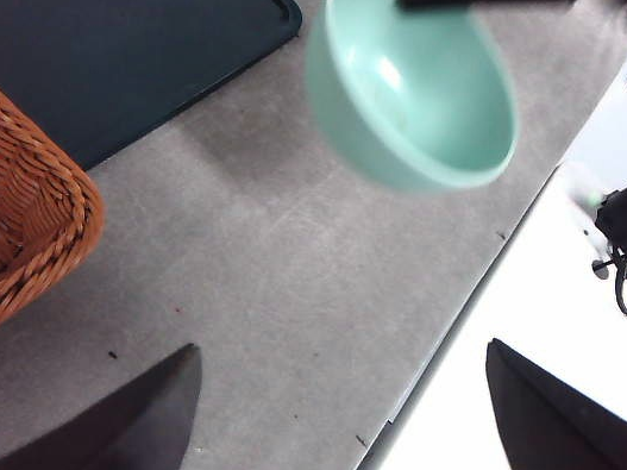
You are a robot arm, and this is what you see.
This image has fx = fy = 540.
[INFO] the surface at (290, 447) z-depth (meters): 0.327
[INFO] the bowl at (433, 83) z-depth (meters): 0.342
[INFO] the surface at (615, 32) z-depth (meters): 0.682
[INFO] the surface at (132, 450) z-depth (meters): 0.093
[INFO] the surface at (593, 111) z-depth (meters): 0.591
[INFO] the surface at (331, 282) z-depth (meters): 0.381
